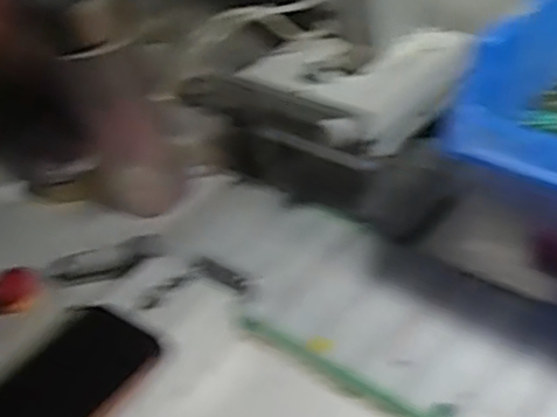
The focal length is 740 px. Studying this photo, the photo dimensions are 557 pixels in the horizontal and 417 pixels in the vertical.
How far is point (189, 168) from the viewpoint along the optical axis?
2.255ft

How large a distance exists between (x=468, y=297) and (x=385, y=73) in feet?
0.567

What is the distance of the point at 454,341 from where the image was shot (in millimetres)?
462

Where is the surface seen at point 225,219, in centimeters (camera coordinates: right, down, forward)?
(-4.2, 0.9, 62.2)

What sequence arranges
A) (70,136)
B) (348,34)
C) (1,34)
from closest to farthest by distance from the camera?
(348,34) → (70,136) → (1,34)

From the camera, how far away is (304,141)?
1.897 ft

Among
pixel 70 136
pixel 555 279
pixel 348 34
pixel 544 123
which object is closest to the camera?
pixel 544 123

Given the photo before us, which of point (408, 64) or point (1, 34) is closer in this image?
point (408, 64)

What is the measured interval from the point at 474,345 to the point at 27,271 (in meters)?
0.327

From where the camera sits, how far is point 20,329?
1.728ft

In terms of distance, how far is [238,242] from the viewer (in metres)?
0.584

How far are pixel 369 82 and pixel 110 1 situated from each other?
8.07 inches

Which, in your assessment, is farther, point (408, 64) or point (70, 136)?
point (70, 136)

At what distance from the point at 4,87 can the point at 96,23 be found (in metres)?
0.498

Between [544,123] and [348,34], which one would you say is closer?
[544,123]

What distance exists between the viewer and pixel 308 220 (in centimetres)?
59.4

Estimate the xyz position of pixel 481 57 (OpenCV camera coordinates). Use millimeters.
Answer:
(115, -85, 407)

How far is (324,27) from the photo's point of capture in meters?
0.586

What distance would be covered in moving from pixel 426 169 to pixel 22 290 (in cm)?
31.5

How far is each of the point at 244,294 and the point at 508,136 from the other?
214 mm

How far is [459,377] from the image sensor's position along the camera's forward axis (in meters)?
0.440

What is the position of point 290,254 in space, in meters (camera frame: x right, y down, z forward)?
(0.010, 0.034, 0.555)

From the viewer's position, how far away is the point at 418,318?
18.97 inches
